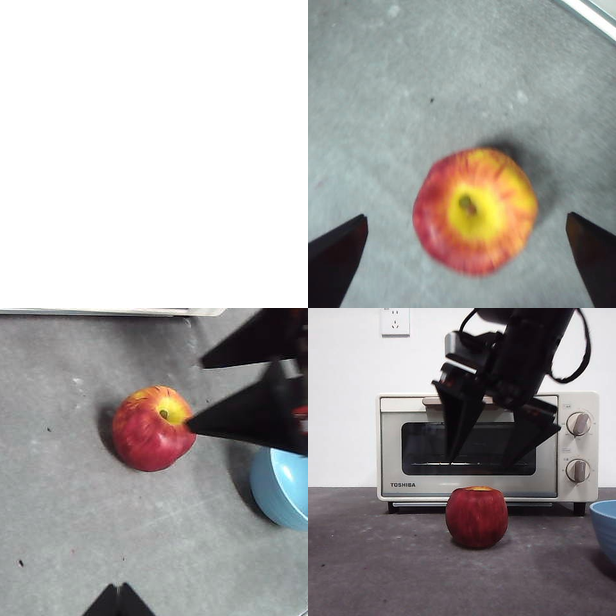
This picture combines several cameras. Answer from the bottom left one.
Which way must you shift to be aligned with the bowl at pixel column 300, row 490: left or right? right
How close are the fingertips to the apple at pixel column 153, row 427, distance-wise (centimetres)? about 25 centimetres
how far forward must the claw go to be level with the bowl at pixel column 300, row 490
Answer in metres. about 0.36 metres
